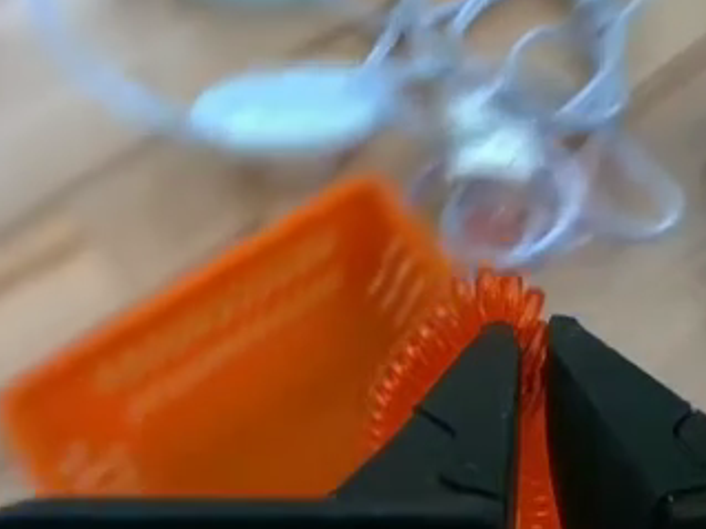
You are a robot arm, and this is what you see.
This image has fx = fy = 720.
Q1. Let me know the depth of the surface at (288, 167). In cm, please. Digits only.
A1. 26.9

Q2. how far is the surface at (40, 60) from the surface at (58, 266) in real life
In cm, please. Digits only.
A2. 8.3

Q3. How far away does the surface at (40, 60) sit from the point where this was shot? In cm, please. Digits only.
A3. 28.3

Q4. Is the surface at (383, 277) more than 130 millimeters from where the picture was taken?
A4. yes

